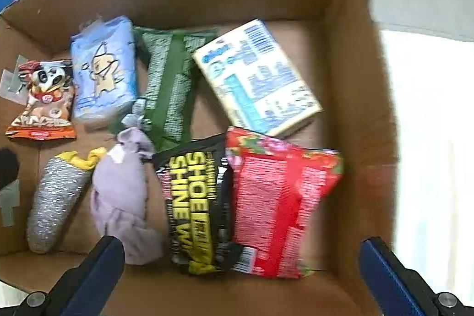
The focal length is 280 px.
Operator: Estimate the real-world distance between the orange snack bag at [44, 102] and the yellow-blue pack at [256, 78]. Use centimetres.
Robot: About 20.5 cm apart.
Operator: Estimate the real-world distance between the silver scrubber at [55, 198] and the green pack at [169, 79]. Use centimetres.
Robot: About 14.8 cm apart.
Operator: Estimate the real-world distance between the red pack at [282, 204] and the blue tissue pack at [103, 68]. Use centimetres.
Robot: About 18.1 cm apart.
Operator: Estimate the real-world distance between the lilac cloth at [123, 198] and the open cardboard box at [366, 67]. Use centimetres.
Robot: About 19.9 cm apart.
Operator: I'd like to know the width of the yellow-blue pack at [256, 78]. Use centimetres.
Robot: 6.0 cm, roughly.
